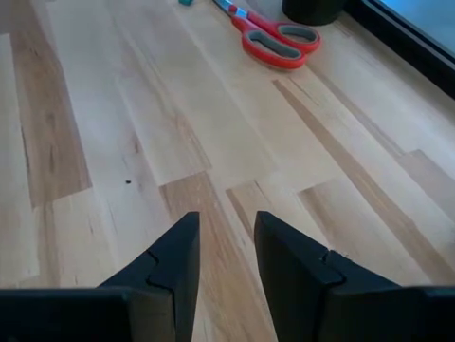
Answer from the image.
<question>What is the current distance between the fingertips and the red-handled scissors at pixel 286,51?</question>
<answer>24.6 cm</answer>
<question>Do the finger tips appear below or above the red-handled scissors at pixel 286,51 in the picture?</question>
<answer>below</answer>
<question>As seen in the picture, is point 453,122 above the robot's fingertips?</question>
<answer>yes</answer>
